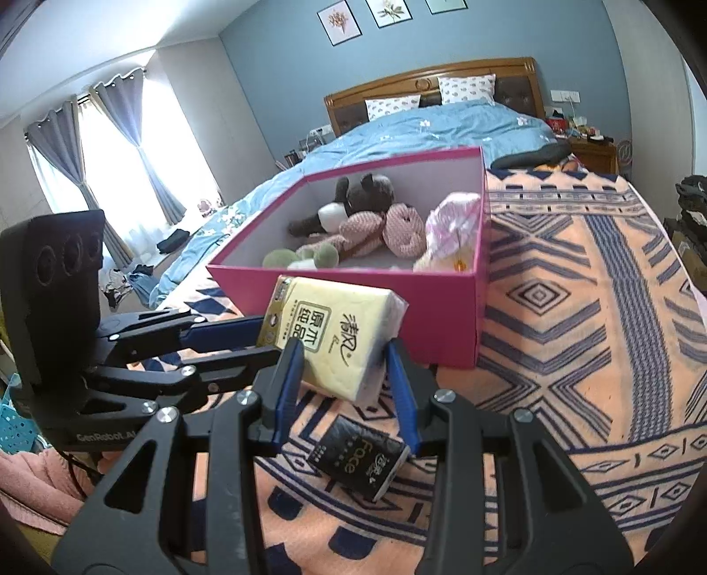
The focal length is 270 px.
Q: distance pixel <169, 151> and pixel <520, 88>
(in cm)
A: 293.8
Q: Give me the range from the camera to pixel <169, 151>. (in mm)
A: 1968
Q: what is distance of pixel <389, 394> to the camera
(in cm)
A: 21.2
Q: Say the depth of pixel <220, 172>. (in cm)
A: 231.3
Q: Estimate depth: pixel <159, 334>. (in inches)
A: 5.5
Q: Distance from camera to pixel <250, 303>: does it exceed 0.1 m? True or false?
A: true
